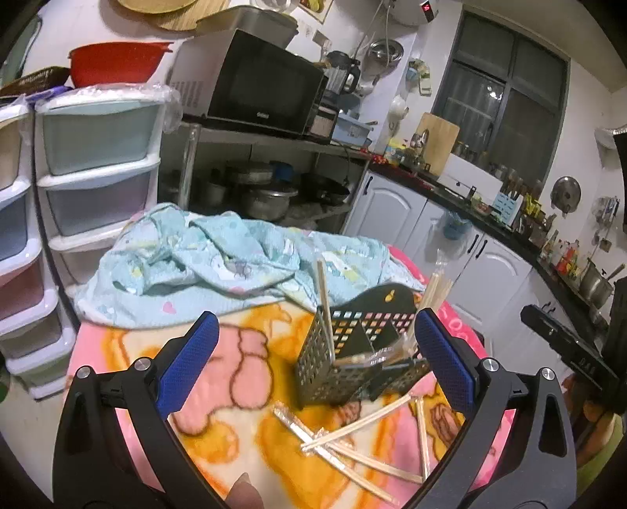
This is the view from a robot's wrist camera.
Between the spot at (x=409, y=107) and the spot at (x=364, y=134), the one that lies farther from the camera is the spot at (x=409, y=107).
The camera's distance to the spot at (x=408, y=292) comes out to 0.28 metres.
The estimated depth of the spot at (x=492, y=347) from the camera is 1.10 metres.
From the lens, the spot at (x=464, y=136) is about 1.58 metres away.
